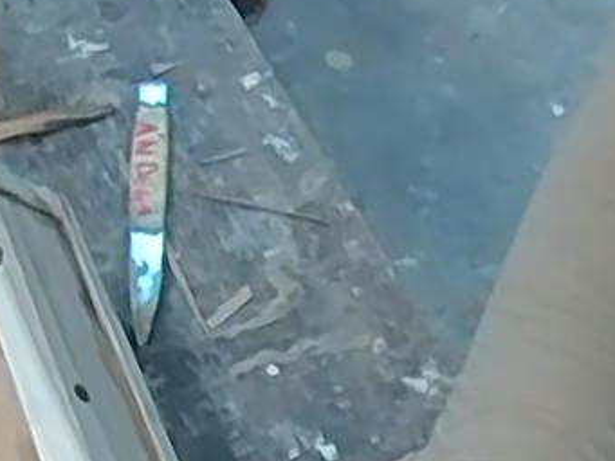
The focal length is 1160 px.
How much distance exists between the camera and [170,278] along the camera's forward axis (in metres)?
0.535

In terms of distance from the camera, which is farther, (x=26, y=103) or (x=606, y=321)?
(x=26, y=103)

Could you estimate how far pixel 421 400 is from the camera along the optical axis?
19.66 inches

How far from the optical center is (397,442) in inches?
19.15

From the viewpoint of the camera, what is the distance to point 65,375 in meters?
0.406

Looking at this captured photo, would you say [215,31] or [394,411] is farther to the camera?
[215,31]

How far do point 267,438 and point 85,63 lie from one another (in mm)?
253

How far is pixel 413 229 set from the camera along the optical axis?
1.639 metres

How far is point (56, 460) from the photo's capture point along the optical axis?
1.266ft

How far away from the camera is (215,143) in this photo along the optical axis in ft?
1.948

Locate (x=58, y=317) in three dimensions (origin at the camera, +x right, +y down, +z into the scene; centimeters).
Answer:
(-9.3, 3.3, 43.0)

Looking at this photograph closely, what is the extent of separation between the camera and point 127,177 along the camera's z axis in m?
0.573

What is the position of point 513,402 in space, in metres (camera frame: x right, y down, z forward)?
(0.054, 0.045, 0.310)

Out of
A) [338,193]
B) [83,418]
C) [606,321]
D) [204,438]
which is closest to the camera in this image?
[606,321]

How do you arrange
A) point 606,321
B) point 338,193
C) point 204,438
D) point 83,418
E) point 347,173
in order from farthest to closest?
point 347,173
point 338,193
point 204,438
point 83,418
point 606,321

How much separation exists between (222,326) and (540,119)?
4.451ft

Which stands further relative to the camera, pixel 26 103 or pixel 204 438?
pixel 26 103

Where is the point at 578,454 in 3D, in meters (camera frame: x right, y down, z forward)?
(0.068, 0.057, 0.303)

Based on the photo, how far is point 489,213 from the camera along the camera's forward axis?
166.9 cm

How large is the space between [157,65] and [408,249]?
1.024m

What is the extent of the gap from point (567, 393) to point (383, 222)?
4.357 ft

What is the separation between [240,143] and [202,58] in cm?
7.3

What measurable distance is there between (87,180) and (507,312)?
298 mm
